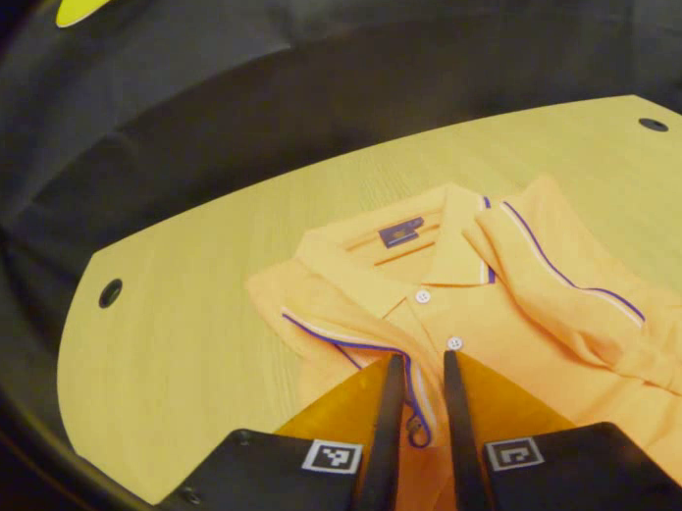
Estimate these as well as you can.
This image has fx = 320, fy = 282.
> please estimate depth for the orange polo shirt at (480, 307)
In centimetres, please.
Roughly 18.2 centimetres from the viewpoint.
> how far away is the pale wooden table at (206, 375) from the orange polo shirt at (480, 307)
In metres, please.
Roughly 0.209 metres in a straight line.
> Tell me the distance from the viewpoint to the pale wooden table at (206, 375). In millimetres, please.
The pale wooden table at (206, 375) sits about 213 millimetres away.
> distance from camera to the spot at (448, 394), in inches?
Roughly 4.0 inches.
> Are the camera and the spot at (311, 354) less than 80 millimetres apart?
No.
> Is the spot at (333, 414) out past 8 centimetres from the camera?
Yes.
